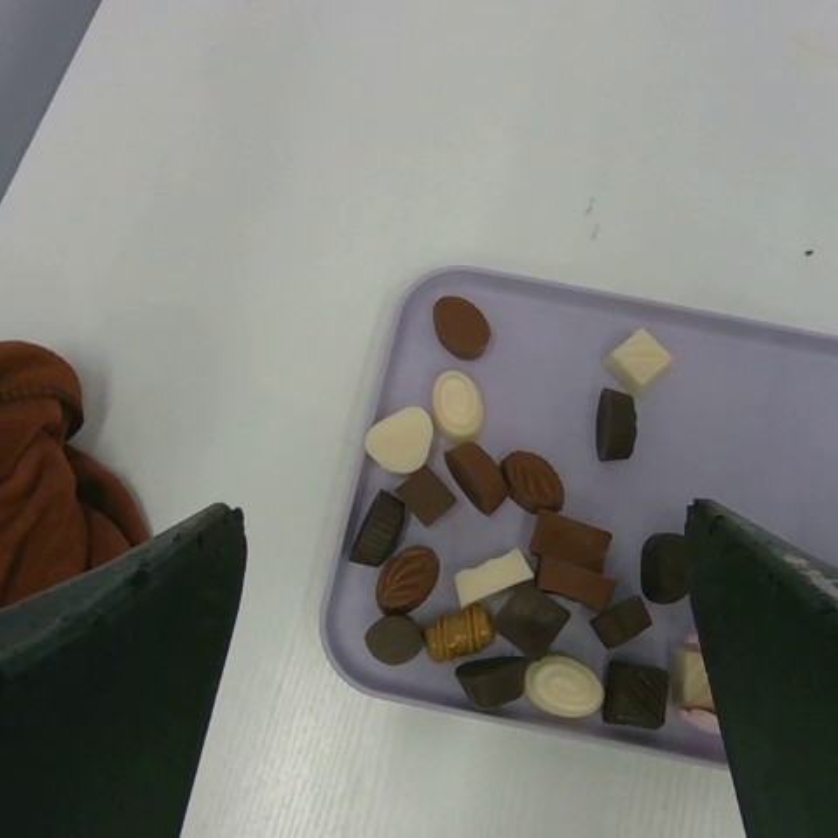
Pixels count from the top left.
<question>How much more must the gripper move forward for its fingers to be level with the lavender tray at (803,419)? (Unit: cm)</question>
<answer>16.8 centimetres.</answer>
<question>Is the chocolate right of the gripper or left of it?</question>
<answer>Right.</answer>
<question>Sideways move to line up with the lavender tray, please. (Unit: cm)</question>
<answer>Right by 17.6 centimetres.</answer>
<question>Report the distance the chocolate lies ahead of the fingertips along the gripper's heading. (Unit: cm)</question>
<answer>9.1 centimetres.</answer>
